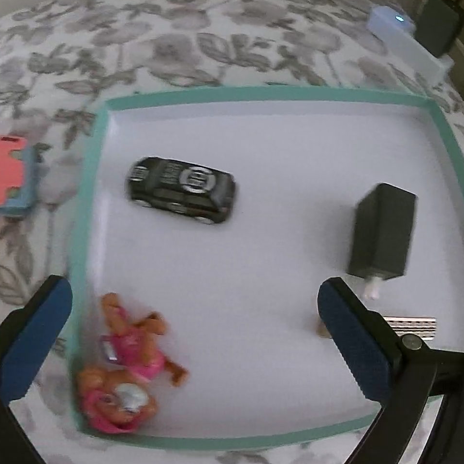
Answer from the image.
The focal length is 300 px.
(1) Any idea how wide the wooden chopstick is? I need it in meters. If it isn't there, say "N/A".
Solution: N/A
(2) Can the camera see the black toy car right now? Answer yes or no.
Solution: Yes
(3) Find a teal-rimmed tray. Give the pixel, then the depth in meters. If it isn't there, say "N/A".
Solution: (265, 93), 0.210 m
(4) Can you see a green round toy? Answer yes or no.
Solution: No
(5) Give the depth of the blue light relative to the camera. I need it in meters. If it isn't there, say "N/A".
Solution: Maybe 0.244 m.
